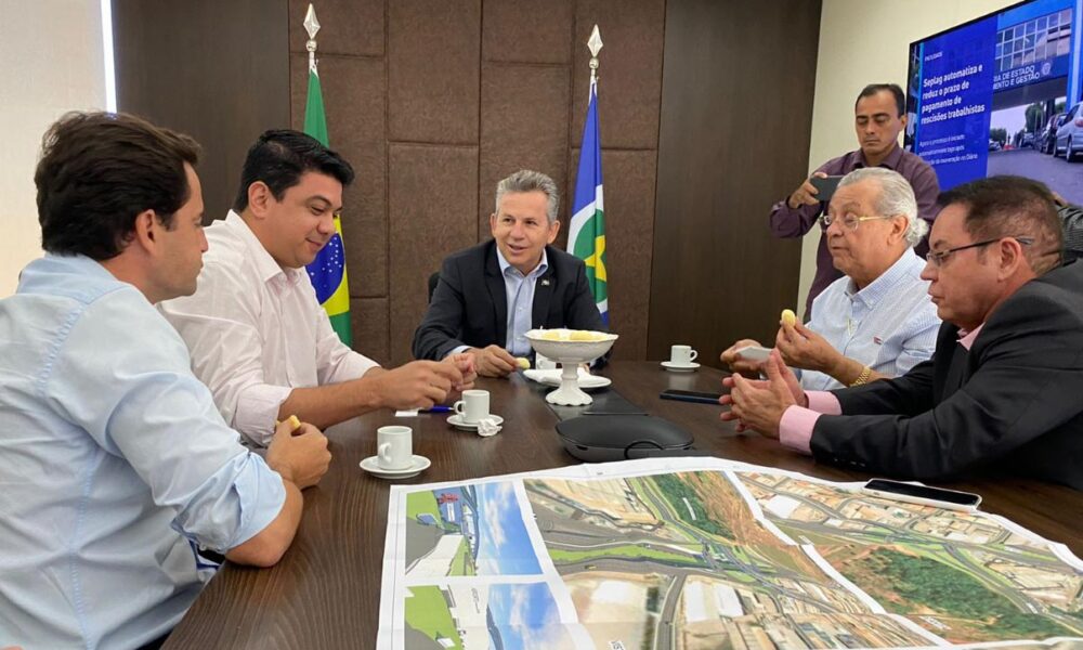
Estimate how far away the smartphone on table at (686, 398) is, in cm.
191.0
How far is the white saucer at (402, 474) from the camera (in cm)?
121.7
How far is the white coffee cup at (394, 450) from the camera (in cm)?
122.9
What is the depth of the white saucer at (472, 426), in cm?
155.4
